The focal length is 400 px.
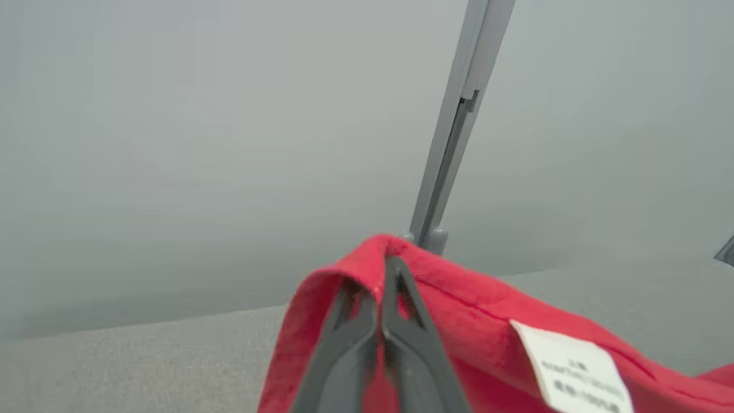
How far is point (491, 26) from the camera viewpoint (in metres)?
0.532

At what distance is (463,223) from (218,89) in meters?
0.493

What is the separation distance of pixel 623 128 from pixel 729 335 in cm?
39.5

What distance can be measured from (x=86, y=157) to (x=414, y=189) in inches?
17.53

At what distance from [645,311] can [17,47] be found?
0.738m

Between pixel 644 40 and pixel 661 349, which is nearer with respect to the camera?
pixel 661 349

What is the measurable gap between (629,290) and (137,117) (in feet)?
2.106

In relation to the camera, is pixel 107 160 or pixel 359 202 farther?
pixel 359 202

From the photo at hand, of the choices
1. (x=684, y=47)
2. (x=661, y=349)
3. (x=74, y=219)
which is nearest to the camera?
(x=661, y=349)

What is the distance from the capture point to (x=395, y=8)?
0.472 metres

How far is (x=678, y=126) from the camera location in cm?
74.0

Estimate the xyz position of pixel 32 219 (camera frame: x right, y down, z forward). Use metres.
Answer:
(-0.410, 0.016, 0.502)

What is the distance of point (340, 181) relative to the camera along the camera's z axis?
608mm

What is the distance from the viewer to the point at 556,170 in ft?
2.425

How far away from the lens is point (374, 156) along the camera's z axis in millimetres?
597

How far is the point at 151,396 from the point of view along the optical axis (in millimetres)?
313

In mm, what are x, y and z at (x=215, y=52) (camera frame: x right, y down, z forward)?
(-165, -168, 447)

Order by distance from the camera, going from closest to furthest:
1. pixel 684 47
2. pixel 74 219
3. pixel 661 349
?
pixel 661 349
pixel 74 219
pixel 684 47

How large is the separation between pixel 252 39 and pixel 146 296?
0.426m

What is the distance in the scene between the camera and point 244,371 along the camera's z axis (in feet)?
1.110

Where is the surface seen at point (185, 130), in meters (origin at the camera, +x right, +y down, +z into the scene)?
(-0.216, -0.090, 0.491)

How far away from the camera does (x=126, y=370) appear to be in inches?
12.98

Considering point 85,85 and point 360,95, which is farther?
point 360,95
